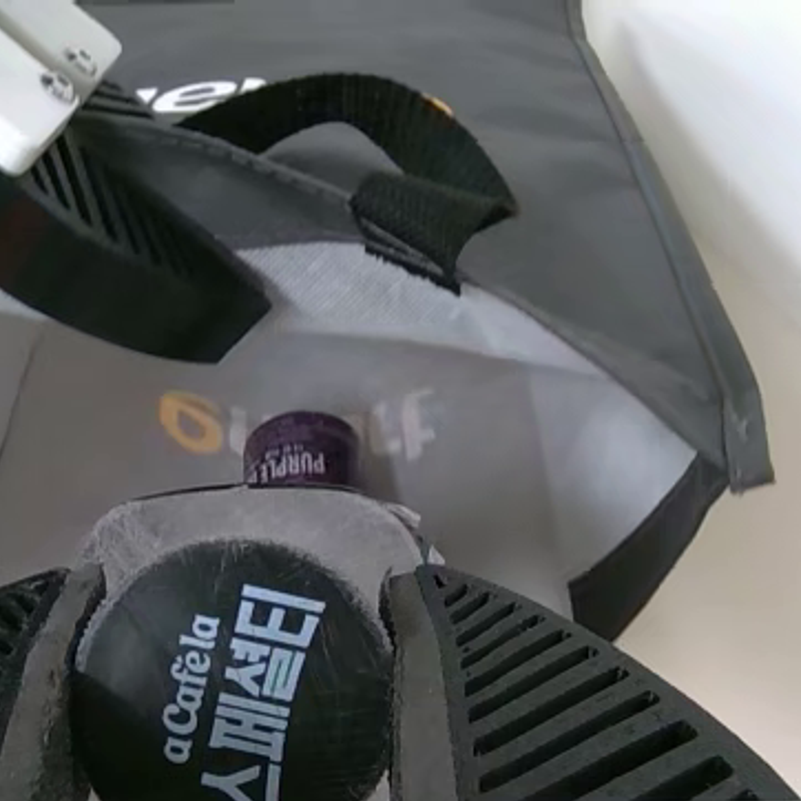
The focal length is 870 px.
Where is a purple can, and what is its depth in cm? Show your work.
Location: (297, 448)
Edges: (246, 449), (357, 449)
Apparent size = 357 - 246 = 111 px
Actual size ~ 5.0 cm
Distance = focal length * actual size / apparent size = 870 * 5.0 / 111 = 39.2 cm
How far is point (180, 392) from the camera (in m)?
0.437
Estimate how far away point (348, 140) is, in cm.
26.1
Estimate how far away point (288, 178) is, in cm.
19.8
